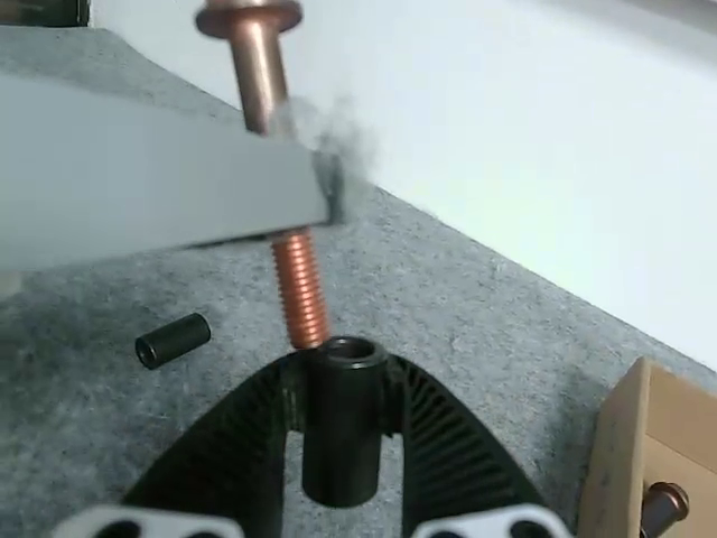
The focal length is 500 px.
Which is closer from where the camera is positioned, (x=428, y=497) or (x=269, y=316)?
(x=428, y=497)

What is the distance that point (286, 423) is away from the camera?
0.361 feet

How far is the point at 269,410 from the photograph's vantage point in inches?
3.99

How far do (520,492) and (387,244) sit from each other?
1.167ft

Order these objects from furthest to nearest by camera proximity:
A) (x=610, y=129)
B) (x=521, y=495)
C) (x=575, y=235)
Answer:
(x=575, y=235) > (x=610, y=129) > (x=521, y=495)

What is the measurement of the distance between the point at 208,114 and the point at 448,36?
0.269 m

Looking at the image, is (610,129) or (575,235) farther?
(575,235)

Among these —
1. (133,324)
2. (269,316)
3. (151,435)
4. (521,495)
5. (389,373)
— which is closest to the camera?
(521,495)

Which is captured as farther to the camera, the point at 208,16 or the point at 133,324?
the point at 133,324

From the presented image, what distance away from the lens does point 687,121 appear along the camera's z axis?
37.7 centimetres

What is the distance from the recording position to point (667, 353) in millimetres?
427

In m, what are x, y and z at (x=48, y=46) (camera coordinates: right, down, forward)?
(-0.370, -0.255, 0.576)

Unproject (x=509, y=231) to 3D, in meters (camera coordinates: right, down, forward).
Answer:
(0.129, -0.036, 0.475)

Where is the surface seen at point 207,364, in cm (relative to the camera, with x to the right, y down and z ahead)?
(-8.7, 5.0, 26.7)

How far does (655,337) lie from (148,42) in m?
0.658

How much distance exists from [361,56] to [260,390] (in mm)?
447

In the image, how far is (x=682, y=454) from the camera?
1.048 feet

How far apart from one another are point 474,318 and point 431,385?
273 millimetres

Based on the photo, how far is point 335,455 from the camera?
115 millimetres

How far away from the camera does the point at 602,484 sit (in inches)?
9.98

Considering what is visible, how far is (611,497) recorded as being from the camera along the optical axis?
233mm

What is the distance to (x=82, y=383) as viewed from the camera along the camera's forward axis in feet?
0.774

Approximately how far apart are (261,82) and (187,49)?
58.8 centimetres
